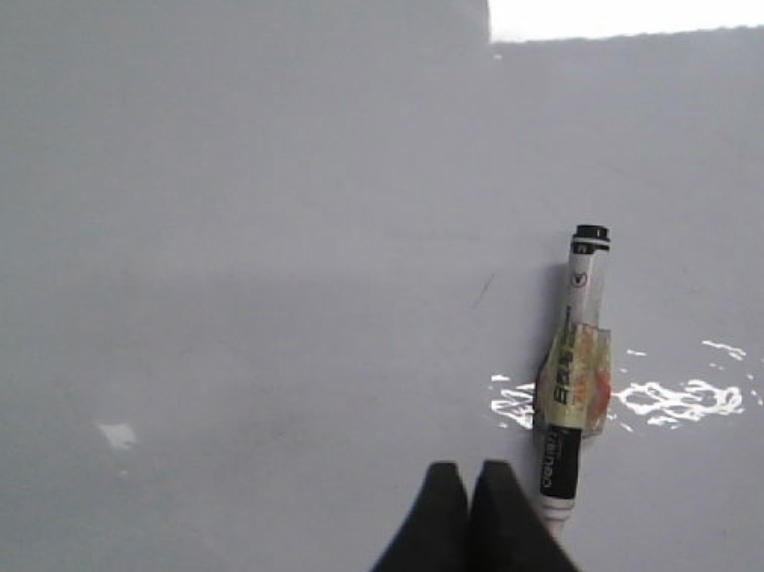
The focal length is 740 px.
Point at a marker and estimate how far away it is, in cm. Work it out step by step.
Position in the image: (569, 379)
Endpoints: (546, 375), (598, 384)
Apparent span = sqrt((598 - 546)^2 + (384 - 375)^2) = 53 px
Real span: about 2.0 cm
Distance = focal length * real span / apparent span = 740 * 2.0 / 53 = 27.9 cm
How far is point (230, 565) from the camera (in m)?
0.305
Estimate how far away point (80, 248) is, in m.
0.307
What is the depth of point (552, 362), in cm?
29.1
